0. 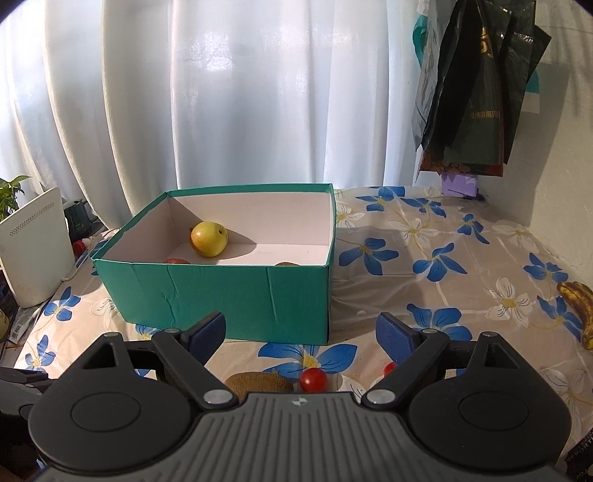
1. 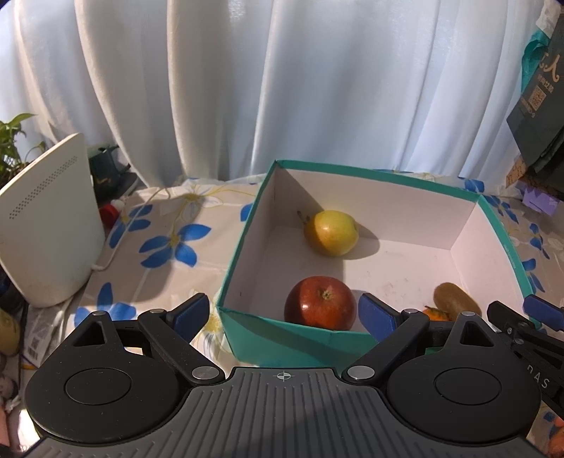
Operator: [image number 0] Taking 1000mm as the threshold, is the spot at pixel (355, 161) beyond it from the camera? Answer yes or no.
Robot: No
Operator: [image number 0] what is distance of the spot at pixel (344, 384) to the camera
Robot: 252mm
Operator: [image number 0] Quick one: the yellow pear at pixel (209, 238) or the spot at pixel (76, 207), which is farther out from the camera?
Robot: The spot at pixel (76, 207)
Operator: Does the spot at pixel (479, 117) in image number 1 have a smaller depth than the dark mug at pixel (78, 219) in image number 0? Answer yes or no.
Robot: Yes
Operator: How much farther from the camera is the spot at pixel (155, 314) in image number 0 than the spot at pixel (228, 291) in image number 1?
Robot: 111mm
